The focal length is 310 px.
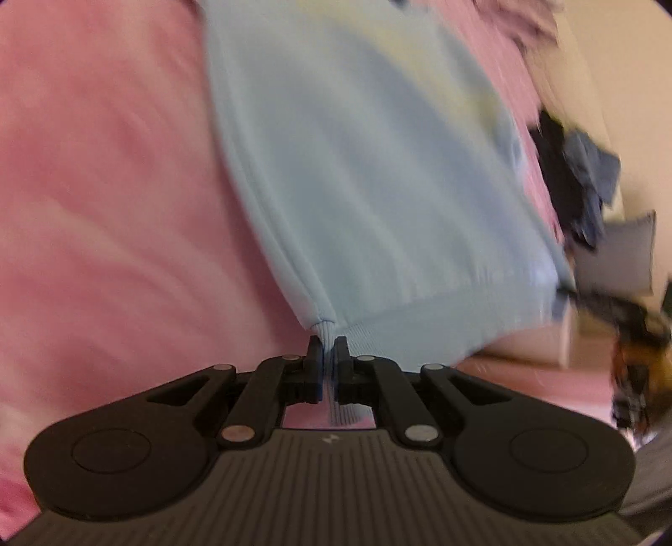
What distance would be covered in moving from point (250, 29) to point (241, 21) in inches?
0.47

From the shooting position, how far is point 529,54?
791 mm

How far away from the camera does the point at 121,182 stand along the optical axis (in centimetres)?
13.0

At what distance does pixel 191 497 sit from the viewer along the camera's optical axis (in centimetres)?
4.1

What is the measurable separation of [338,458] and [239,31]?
0.796 feet

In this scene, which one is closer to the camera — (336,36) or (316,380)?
(316,380)

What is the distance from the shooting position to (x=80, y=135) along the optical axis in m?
0.114

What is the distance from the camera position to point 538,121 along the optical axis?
0.698 m

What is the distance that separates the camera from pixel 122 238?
130 millimetres

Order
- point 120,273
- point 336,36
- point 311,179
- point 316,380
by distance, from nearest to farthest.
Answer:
point 316,380 → point 120,273 → point 311,179 → point 336,36

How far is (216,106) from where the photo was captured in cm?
16.3

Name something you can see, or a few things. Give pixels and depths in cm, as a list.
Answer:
- sweatshirt (357, 176): 21.1 cm

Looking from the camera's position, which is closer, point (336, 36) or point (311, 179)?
point (311, 179)

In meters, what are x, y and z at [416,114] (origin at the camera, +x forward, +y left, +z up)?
(0.264, -0.082, 0.148)

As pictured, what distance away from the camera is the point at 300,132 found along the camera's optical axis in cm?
18.5

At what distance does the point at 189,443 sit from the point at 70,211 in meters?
0.130

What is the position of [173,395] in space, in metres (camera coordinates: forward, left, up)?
(0.075, 0.043, -0.035)

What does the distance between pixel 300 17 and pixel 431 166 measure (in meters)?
0.177
